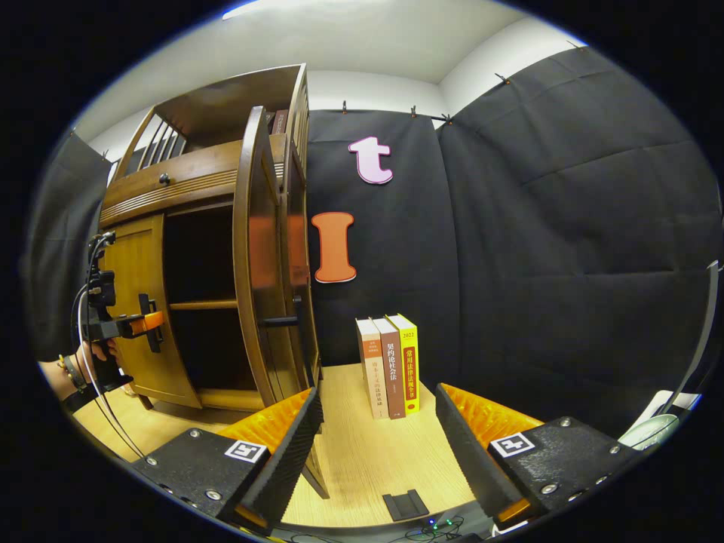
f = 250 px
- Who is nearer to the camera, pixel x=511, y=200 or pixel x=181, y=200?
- Pixel x=181, y=200
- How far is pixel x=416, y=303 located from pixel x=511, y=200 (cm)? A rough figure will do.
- 64 centimetres
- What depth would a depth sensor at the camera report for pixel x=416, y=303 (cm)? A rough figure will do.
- 103 centimetres
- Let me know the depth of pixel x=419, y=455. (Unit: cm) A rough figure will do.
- 36 centimetres
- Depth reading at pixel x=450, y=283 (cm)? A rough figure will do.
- 104 centimetres
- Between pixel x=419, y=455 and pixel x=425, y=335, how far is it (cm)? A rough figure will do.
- 71 centimetres
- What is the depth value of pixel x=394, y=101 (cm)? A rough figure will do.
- 114 centimetres
